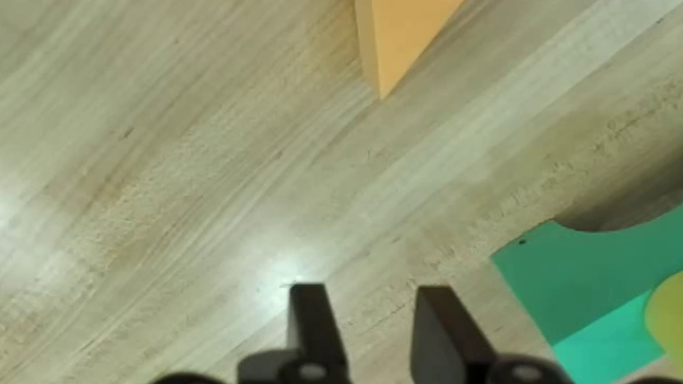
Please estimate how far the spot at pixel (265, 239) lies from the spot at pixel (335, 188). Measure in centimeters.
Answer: 4.2 cm
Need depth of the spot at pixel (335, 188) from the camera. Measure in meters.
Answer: 0.368 m
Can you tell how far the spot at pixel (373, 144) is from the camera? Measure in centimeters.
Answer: 36.2 cm
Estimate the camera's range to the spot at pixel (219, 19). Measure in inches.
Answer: 12.8 in
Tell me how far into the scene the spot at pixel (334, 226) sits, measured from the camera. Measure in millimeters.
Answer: 377 mm
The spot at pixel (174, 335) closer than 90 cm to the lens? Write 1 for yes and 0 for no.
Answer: 1
